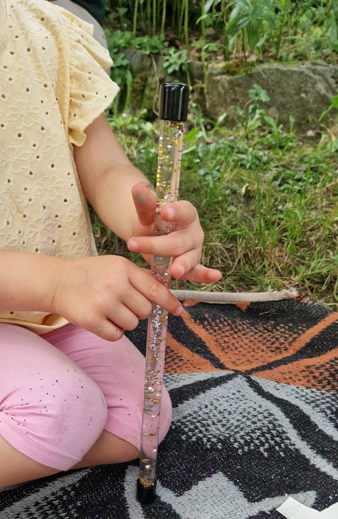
How far should the jaws open to grab the black screw cap located at (174, 102)?

Around 23 millimetres, I'd say.

How far from the camera would you say the black screw cap located at (174, 102) is?

Its depth is about 523 millimetres.

Guess how far the white paper scrap located at (297, 510) is from the lens.

630 millimetres from the camera.

